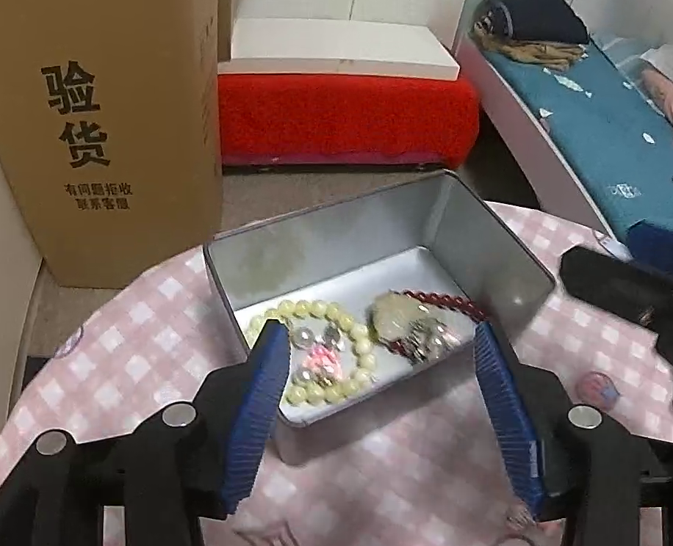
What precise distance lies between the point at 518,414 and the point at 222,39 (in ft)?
3.733

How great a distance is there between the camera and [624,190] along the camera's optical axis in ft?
2.756

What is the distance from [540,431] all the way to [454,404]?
0.538ft

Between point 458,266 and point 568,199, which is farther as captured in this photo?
point 568,199

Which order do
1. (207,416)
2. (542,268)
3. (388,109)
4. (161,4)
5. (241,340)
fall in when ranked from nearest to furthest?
1. (207,416)
2. (241,340)
3. (542,268)
4. (161,4)
5. (388,109)

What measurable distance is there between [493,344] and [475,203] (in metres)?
0.146

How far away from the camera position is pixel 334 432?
0.180 metres

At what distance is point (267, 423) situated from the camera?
3.90 inches

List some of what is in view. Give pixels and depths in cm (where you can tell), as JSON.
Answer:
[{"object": "blue cover", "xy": [641, 142], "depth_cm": 99.0}, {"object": "tall cardboard box", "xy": [103, 92], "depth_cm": 65.9}, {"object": "red bench", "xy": [346, 121], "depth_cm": 120.8}, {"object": "open silver tin", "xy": [324, 238], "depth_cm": 23.8}, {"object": "pale stone pendant", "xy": [392, 316], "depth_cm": 24.8}, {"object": "pale yellow bead bracelet", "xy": [335, 377]}]

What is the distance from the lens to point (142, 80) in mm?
656

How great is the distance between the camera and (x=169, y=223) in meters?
0.921

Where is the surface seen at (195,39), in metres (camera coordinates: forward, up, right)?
(0.652, 0.373, -0.242)

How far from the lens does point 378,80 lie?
1134mm

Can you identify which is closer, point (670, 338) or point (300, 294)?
point (670, 338)

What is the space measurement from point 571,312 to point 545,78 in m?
1.129

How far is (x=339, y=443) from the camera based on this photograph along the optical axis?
0.204 metres

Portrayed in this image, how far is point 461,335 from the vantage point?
0.256 meters

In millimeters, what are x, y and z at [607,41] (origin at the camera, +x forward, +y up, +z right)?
(1338, 864, 1022)
